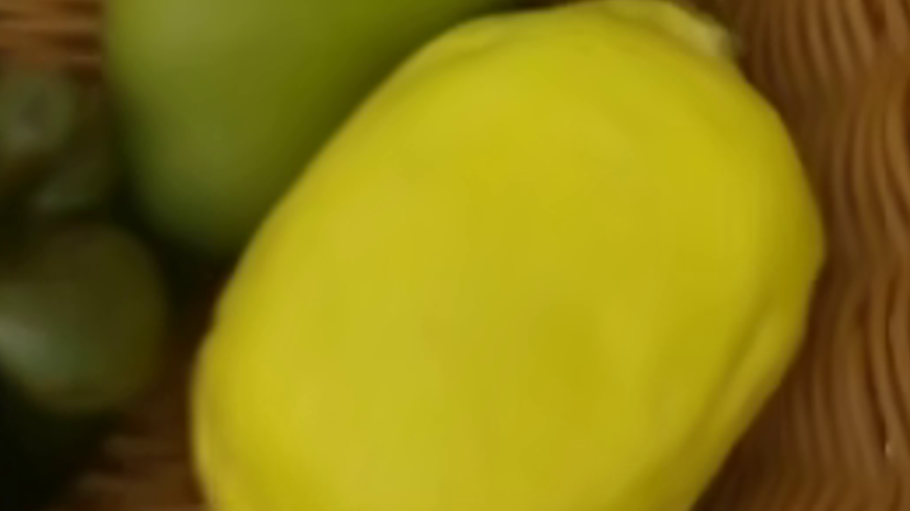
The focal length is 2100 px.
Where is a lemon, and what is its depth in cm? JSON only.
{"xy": [502, 330], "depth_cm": 23.3}
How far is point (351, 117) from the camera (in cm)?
25.8
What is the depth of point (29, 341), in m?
0.238
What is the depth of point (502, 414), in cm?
23.1
